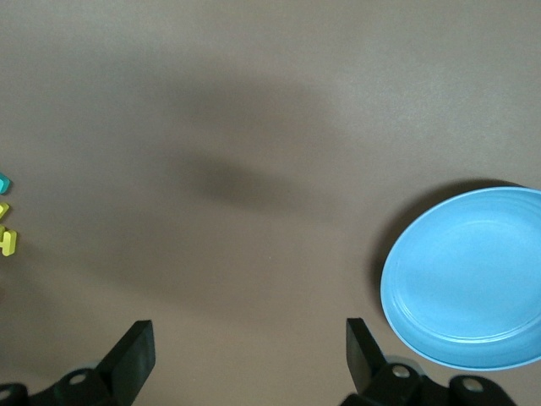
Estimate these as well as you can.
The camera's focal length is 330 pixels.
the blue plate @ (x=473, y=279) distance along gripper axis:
6.2 inches
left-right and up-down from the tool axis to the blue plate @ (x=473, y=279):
8.5 inches right / 1.4 inches down
